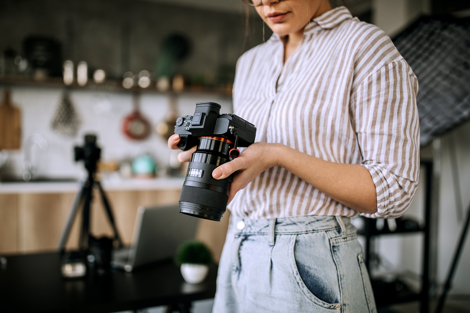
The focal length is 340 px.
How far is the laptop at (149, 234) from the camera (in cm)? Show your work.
Edges: (111, 266), (198, 218)
Real size ~ 38.7 cm
Apparent size = sqrt((198 - 111)**2 + (266 - 218)**2) = 99 px
Distance = focal length * real size / apparent size = 340 * 38.7 / 99 = 132.9 cm
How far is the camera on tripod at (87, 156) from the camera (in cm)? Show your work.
Edges: (89, 134), (89, 172)
Real size ~ 15.7 cm
Apparent size = 172 - 134 = 38 px
Distance = focal length * real size / apparent size = 340 * 15.7 / 38 = 140.5 cm
